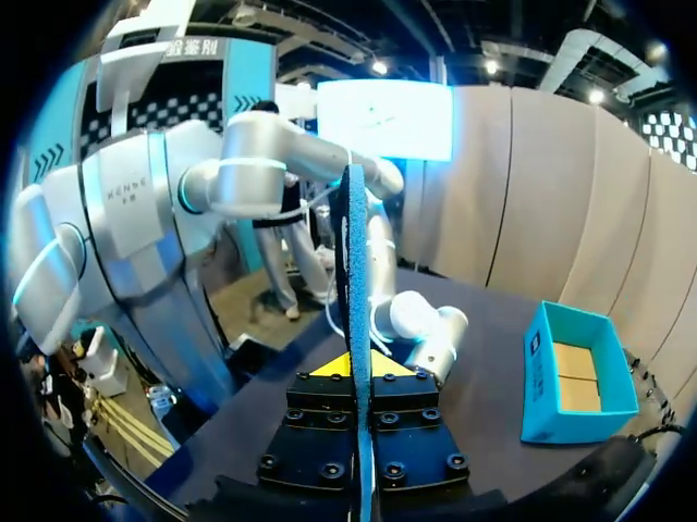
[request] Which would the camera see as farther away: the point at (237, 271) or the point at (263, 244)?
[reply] the point at (237, 271)
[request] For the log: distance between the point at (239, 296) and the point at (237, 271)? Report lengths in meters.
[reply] 0.39 metres
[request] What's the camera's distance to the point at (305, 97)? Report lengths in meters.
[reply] 2.91 metres
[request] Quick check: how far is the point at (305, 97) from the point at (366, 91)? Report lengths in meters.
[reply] 2.38 metres
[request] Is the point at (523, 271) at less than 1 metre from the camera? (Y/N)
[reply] N
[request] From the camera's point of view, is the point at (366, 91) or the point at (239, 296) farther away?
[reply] the point at (239, 296)
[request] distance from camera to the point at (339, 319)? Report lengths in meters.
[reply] 0.70 metres
